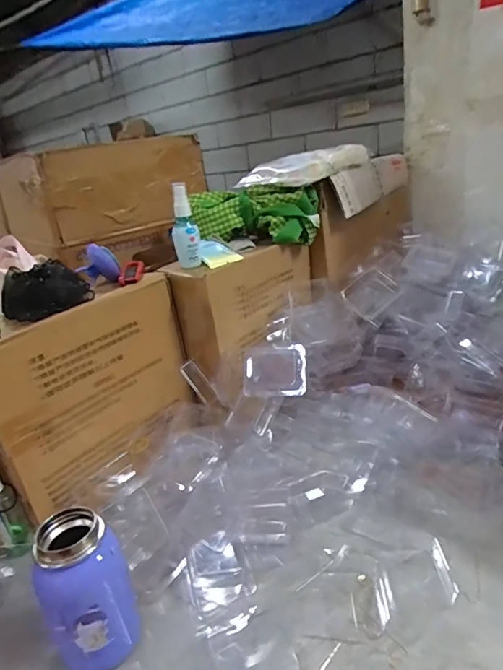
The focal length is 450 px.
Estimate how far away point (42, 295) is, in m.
0.537
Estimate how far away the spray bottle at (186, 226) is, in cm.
66.0
